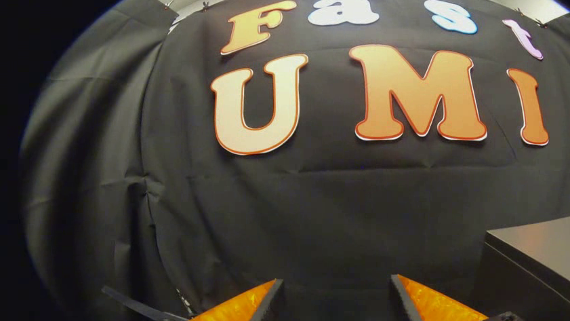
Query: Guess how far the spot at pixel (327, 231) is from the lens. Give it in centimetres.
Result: Approximately 42.2 cm
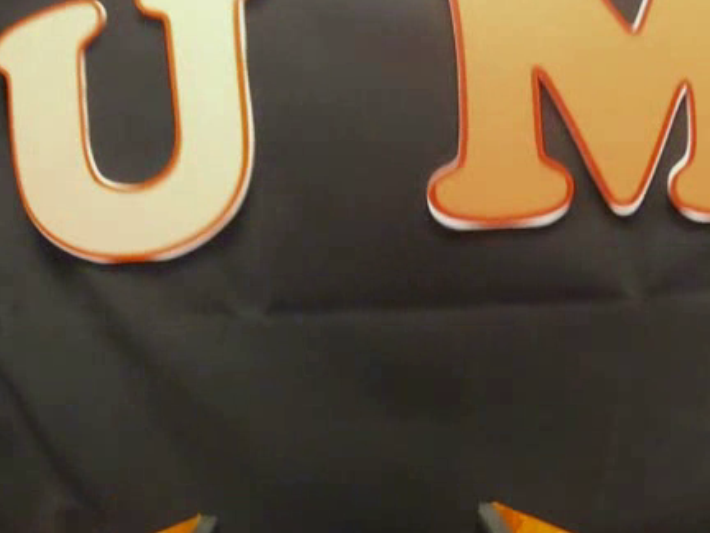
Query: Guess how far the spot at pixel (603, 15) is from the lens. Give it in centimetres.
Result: Approximately 37.0 cm
